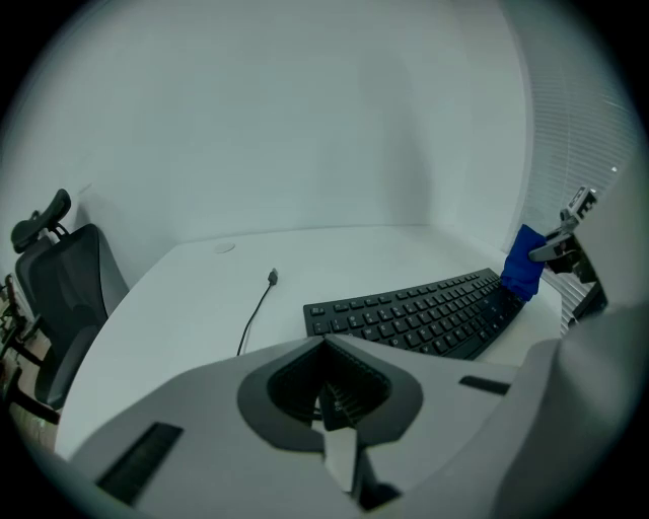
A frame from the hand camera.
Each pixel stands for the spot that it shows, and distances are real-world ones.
(1) how far apart point (428, 202) and point (351, 320)
Reply in plain English.
Solution: About 61.0 cm apart.
(2) how far apart point (443, 304) and point (318, 245)
Reply in plain English.
Solution: About 29.6 cm apart.
(3) how far apart point (205, 226) and point (449, 325)
Reply in plain English.
Solution: About 60.8 cm apart.
(4) At what distance from the camera does point (443, 304) appear? Reply in plain English.
Solution: It's about 19.2 cm away.
